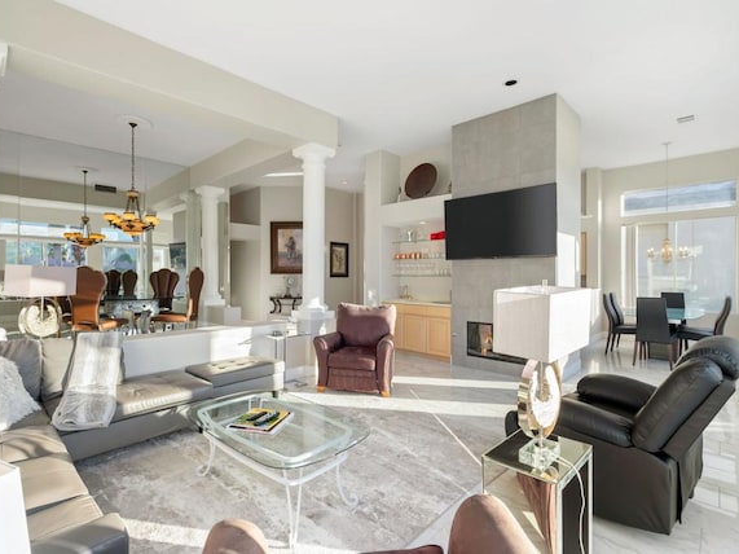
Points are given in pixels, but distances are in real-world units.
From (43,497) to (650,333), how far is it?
257 inches

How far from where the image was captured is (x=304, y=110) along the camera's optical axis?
4771 mm

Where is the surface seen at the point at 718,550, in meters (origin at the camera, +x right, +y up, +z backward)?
(1.64, -1.29, -1.95)

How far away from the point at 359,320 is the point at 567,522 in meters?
3.12

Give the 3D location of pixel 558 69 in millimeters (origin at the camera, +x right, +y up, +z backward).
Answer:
(1909, 2105, -4137)

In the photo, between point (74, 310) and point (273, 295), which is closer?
point (74, 310)

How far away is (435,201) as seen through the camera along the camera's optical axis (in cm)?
612

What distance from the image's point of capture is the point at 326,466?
84.8 inches

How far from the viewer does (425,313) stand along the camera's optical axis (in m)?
6.31

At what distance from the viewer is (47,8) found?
9.65 feet

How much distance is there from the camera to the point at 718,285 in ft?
22.9

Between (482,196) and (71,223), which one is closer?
(482,196)

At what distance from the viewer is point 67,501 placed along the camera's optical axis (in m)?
1.58

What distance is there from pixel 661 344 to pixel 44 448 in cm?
741

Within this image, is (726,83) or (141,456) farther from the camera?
(726,83)

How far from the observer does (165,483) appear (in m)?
2.43

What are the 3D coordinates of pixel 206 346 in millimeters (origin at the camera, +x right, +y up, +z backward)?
(-1686, -714, -4093)

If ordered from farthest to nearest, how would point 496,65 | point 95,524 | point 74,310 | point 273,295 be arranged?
point 273,295
point 74,310
point 496,65
point 95,524

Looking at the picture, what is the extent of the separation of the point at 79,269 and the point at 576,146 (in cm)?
637

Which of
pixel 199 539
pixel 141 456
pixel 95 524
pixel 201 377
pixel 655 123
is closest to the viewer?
pixel 95 524

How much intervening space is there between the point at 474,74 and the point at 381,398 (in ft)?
11.5

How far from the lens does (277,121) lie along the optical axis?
176 inches

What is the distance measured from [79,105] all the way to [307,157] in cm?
276
